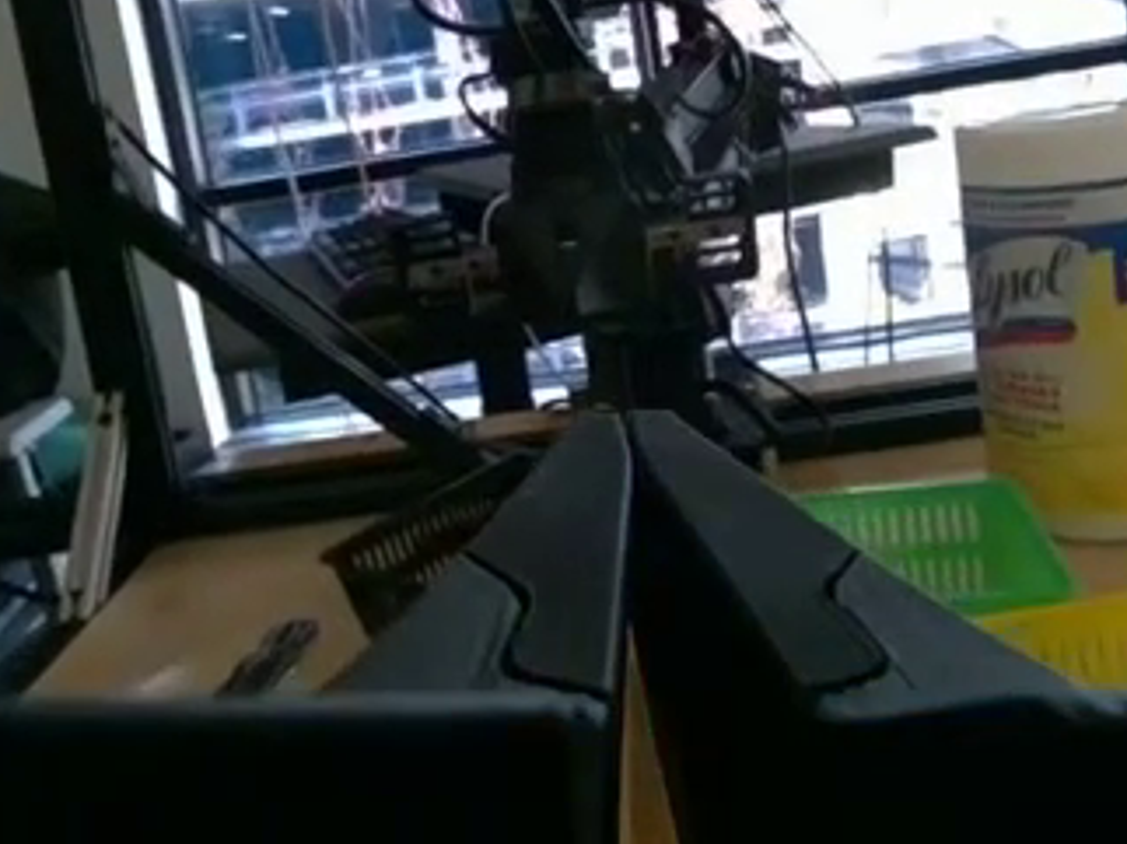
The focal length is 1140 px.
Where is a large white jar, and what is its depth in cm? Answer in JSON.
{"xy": [1083, 320], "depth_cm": 53.1}
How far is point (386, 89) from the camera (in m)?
3.363
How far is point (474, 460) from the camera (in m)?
0.751
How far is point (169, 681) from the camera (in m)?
0.567
